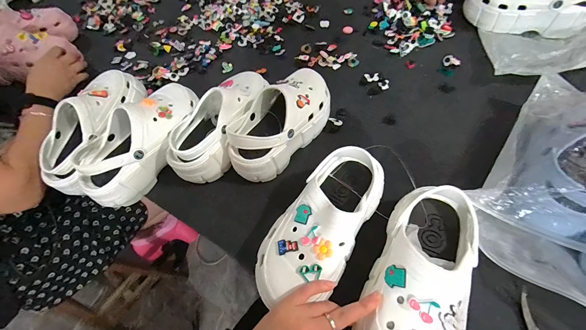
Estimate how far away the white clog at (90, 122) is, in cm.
50.9
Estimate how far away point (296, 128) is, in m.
0.433
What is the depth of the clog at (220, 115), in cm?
47.7
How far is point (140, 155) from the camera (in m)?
0.433
